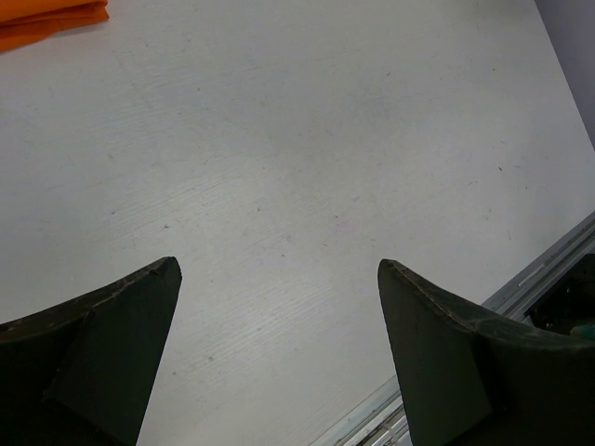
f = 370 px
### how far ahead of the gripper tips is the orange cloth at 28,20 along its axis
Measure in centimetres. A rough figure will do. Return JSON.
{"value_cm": 24}

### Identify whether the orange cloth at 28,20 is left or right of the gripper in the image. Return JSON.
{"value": "left"}

